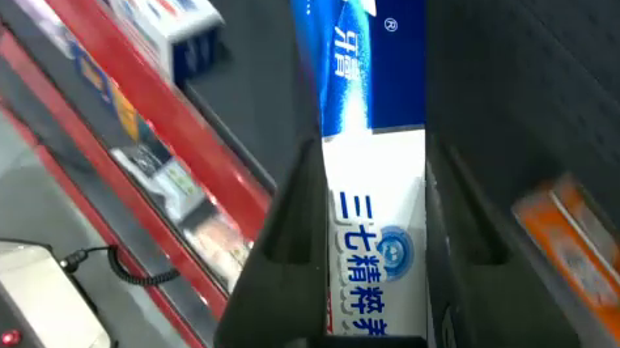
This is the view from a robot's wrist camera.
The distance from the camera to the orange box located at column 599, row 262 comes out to 31.4 centimetres.
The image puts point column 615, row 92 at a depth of 39.9 centimetres.
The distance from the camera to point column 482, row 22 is 44.2 centimetres.
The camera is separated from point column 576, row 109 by 43.1 centimetres.
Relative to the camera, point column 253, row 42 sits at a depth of 34.5 centimetres.
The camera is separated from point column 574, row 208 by 32.0 centimetres.
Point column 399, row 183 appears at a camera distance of 10.4 centimetres.
